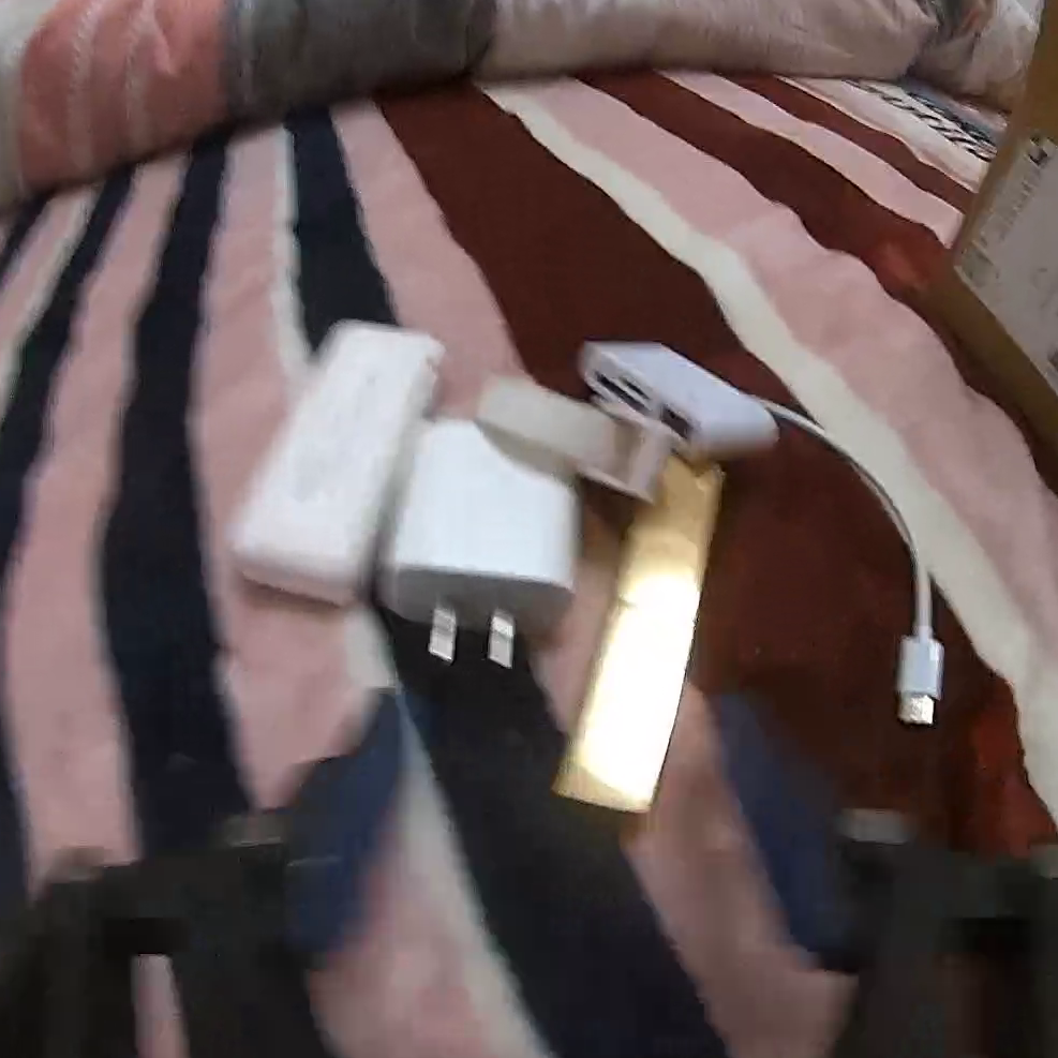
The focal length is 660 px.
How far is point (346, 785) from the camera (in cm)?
9.3
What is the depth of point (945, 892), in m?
0.07
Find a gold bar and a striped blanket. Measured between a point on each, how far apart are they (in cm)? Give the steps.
Gold bar: pixel (617, 753), depth ≈ 12.3 cm
Striped blanket: pixel (546, 1048), depth ≈ 9.7 cm
Offset across the image ≈ 5.8 cm
Depth offset = 12.3 − 9.7 = 2.6 cm
Total distance = √(offset across the image² + depth offset²) = √(5.8² + 2.6²) = 6.4 cm
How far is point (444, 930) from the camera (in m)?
0.11
